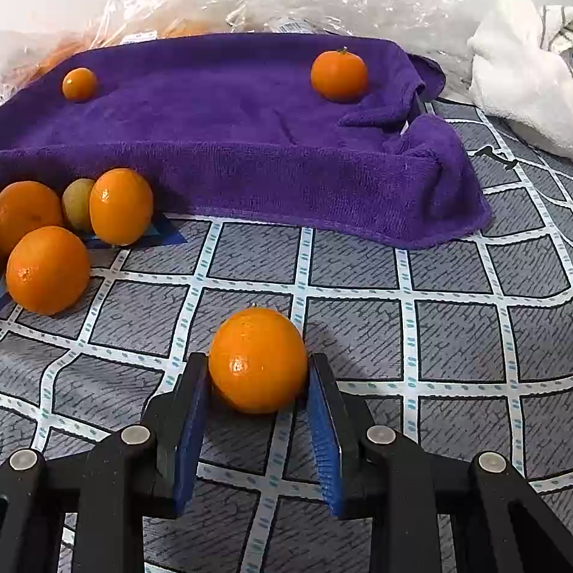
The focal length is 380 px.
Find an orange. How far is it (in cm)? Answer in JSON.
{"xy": [258, 358], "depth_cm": 10.4}
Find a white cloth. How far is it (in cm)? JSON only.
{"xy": [535, 56], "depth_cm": 18.0}
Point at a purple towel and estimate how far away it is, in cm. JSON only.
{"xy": [228, 130], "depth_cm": 22.9}
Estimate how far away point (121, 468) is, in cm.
6.5
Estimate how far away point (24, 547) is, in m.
0.041
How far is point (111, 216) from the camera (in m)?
0.159
